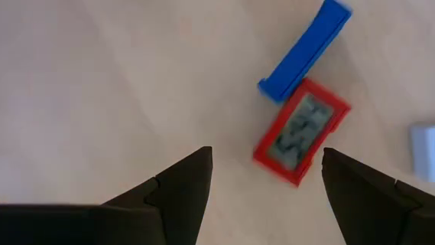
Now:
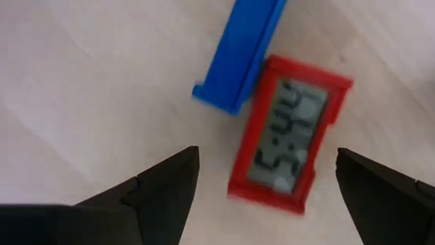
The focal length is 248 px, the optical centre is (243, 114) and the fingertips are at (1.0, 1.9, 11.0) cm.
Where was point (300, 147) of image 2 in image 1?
[307, 141]
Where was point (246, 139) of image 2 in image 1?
[273, 126]
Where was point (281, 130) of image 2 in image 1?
[298, 126]
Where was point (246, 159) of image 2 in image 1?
[270, 140]
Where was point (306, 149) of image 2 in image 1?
[310, 144]
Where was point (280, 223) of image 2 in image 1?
[282, 189]
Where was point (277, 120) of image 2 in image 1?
[298, 119]
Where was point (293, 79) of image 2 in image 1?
[314, 96]
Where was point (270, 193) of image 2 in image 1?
[279, 167]
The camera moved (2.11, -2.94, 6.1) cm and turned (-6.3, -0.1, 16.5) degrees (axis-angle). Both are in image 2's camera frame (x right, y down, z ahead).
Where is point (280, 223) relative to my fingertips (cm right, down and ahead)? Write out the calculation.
Match in image 1: (282, 189)
Lens distortion: small
Corrected for the turn = (282, 189) rotated by (6.3, 0.1, -16.5) degrees = (297, 147)
Disparity in y = 147 − 223 = -76 px
Pixels from centre = 147 − 114 = 33 px
Depth = (focal length × move down − pixels from centre × move ahead) ÷ disparity = (248 × (-2.94) − 33 × 6.1) ÷ (-76) = (-729.12 − 201.3) ÷ (-76) = -930.42 ÷ (-76) = 12.2 cm
Right of the camera = (x − centre x) × depth ÷ focal length = (280 − 243) × 12.2 ÷ 248 = 1.8 cm
Down from the camera = (y − centre y) × depth ÷ focal length = (223 − 114) × 12.2 ÷ 248 = 5.4 cm
Offset = (right, down, depth) − fingertips = (1.8, 5.4, 12.2) − (1.0, 1.9, 11.0) = (0.8, 3.5, 1.2) cm
Would the fingertips close on that exact spot? no
